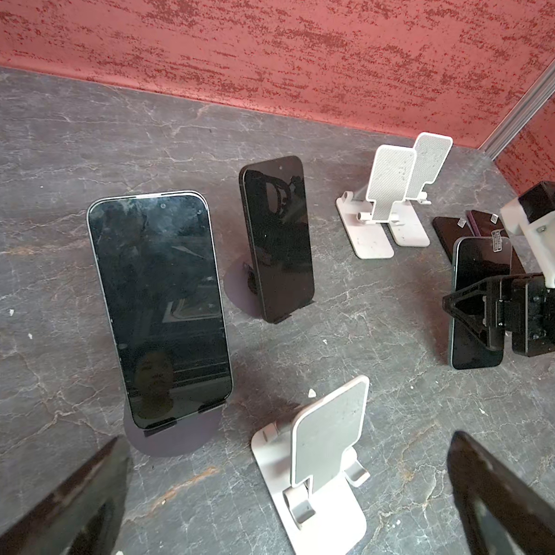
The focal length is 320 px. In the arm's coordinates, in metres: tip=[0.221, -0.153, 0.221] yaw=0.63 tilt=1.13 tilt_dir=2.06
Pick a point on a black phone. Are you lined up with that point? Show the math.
Black phone: pixel (159, 307)
Where the gripper would land, going straight down: (208, 500)
Offset right in the image ≈ -0.058 m
Offset up in the image ≈ 0.092 m
Image right, in the arm's axes = (cos(yaw), sin(yaw)) = (cos(0.63), sin(0.63)) = (0.808, 0.589)
Image up, in the arm's axes = (-sin(yaw), cos(yaw)) = (-0.589, 0.808)
Move = offset right × image right + offset up × image up = -0.058 × (0.808, 0.589) + 0.092 × (-0.589, 0.808) = (-0.101, 0.040) m
New position = tip + move = (0.221, -0.153) + (-0.101, 0.040) = (0.120, -0.113) m
Distance to move = √((-0.101)² + 0.040²) = 0.109 m
Lined up (within 0.02 m)? 0.109 ≥ 0.02, so no
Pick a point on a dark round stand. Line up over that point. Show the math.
Dark round stand: pixel (173, 440)
Where the gripper would land, going straight down: (208, 500)
Offset right in the image ≈ -0.036 m
Offset up in the image ≈ 0.040 m
Image right, in the arm's axes = (cos(yaw), sin(yaw)) = (cos(0.63), sin(0.63)) = (0.808, 0.589)
Image up, in the arm's axes = (-sin(yaw), cos(yaw)) = (-0.589, 0.808)
Move = offset right × image right + offset up × image up = -0.036 × (0.808, 0.589) + 0.040 × (-0.589, 0.808) = (-0.053, 0.011) m
New position = tip + move = (0.221, -0.153) + (-0.053, 0.011) = (0.168, -0.142) m
Distance to move = √((-0.053)² + 0.011²) = 0.054 m
Already lined up (within 0.02 m)? 0.054 ≥ 0.02, so no
